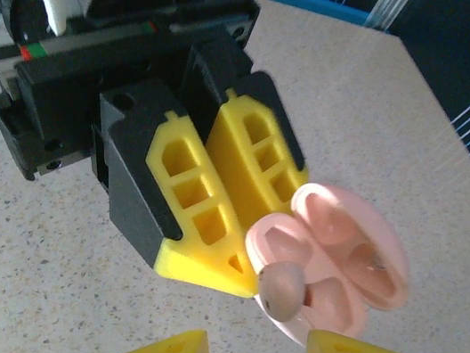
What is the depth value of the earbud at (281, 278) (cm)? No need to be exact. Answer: Roughly 11 cm
